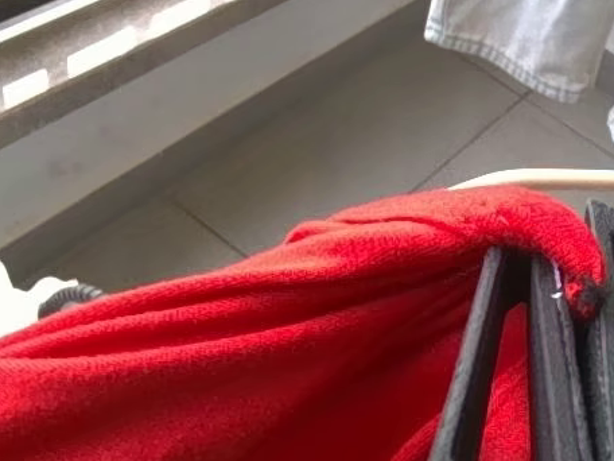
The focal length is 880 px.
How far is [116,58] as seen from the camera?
3.398ft

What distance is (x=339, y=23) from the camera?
1384 millimetres

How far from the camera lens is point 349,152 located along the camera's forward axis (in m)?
1.38

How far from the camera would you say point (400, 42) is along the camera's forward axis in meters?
1.56

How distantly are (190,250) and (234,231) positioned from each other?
67mm

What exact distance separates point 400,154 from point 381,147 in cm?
3.2

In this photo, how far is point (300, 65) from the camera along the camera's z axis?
1366mm

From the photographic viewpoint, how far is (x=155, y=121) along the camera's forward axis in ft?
3.84

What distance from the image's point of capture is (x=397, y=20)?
1.52 metres

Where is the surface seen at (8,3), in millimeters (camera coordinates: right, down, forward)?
(-297, -233, 993)

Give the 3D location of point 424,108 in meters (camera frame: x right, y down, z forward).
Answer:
(0.201, -0.204, 1.465)

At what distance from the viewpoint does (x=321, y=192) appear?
1.31 metres

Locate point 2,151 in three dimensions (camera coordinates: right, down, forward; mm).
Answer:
(-306, -80, 995)

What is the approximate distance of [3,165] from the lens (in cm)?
101.4
